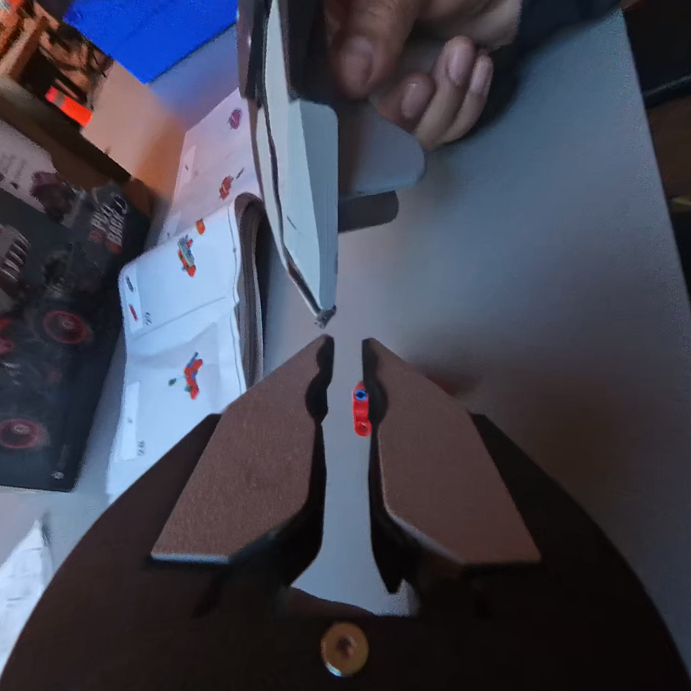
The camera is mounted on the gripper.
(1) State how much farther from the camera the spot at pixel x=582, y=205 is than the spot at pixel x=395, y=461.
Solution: Around 8 cm.
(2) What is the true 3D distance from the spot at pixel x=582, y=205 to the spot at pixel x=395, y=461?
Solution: Around 14 cm.
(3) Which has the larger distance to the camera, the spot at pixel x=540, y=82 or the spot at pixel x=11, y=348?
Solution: The spot at pixel x=11, y=348.
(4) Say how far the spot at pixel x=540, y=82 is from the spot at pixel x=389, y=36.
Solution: Around 10 cm.
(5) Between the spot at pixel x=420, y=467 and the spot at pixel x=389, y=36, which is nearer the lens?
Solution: The spot at pixel x=420, y=467.
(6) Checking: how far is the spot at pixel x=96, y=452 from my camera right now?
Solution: Around 29 cm.
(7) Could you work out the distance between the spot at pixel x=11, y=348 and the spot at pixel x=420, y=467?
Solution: Around 31 cm.
